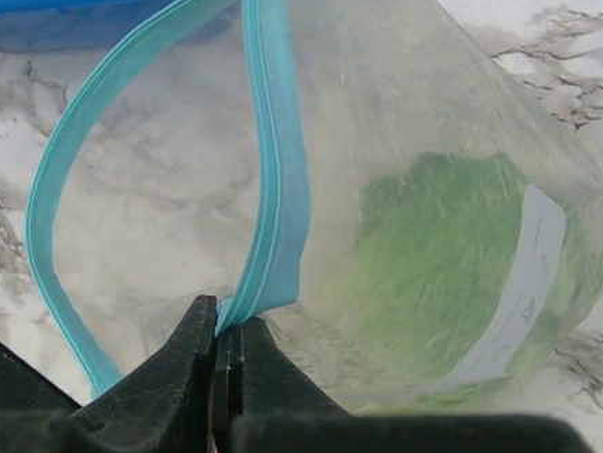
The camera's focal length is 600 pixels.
Let me know the depth of the point at <6, 207>.
[a] 0.49 m
[b] 0.97 m
[c] 3.74 m
[d] 1.91 m
Answer:
a
Give an estimate of the distance between the point at <155, 406> and the point at <25, 260>.
[a] 0.84 m
[b] 1.55 m
[c] 0.45 m
Answer:
c
Which is farther out, the point at <155, 406> or the point at <246, 188>?
[a] the point at <246, 188>
[b] the point at <155, 406>
Answer:
a
Which object, the point at <25, 260> or the point at <576, 75>, has more distance to the camera?
[a] the point at <576, 75>
[b] the point at <25, 260>
Answer:
b
Are the camera and the point at <244, 145> separated by more than 1 m?
[a] Yes
[b] No
Answer:
b
What's the z-distance of the point at <255, 316> from the camera?
[a] 0.26 m
[b] 0.06 m
[c] 0.12 m
[d] 0.56 m
Answer:
c
